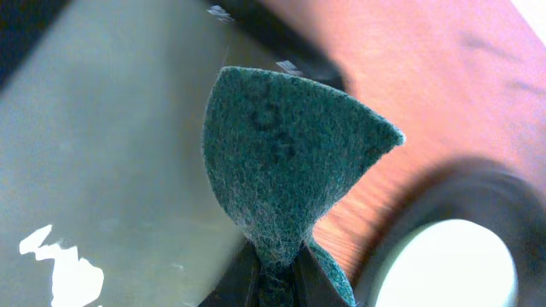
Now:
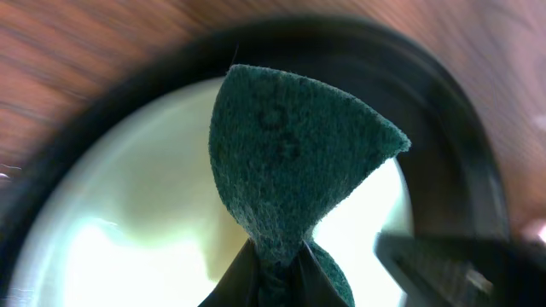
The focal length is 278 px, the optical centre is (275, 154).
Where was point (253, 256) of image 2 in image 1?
on the gripper
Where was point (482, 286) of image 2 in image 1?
out of view
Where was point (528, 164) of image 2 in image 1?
out of view
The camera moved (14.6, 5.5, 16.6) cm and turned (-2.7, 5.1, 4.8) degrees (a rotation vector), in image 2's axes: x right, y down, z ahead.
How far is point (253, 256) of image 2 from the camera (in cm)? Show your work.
In image 1: it moves with the camera, so can't triangulate
Depth ~ 7.7 cm
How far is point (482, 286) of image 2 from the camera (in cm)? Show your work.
In image 1: out of view, so can't triangulate
Depth ~ 12.4 cm
